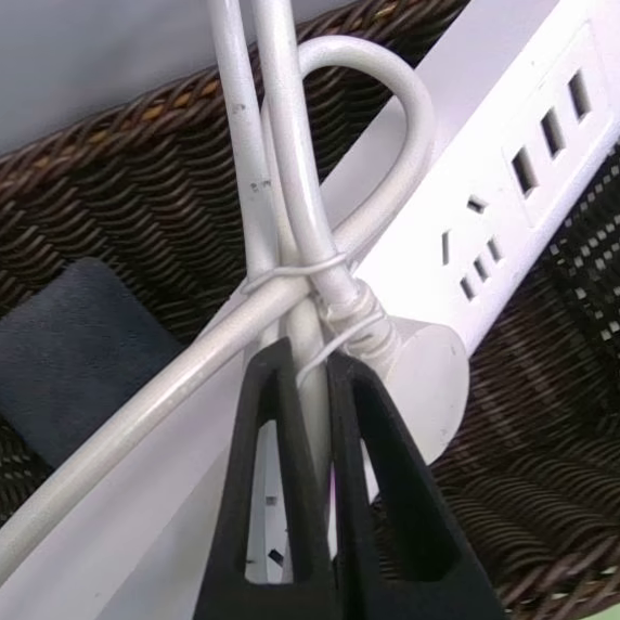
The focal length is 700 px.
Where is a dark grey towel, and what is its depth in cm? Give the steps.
Position in the image: (77, 348)
Edge pixels: (4, 417), (133, 296)
Size in pixels = sqrt((133 - 4)**2 + (417 - 296)**2) = 177 px
Actual size ~ 6.5 cm
Depth = focal length * actual size / size in pixels = 700 * 6.5 / 177 = 25.7 cm
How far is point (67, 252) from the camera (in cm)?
26.8
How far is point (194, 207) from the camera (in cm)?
27.4
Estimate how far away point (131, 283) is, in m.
0.303
